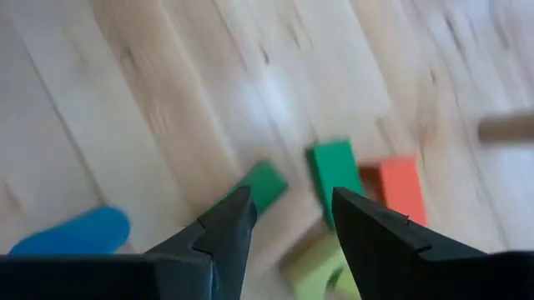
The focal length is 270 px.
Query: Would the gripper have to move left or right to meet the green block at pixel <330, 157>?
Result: right
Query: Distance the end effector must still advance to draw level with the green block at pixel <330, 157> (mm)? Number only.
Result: 81
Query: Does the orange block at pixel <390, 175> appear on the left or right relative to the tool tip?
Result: right
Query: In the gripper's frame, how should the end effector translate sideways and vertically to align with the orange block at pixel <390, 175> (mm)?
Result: 68 to the right / 24 down
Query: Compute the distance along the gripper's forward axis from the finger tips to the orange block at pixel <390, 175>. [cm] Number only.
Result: 7.0
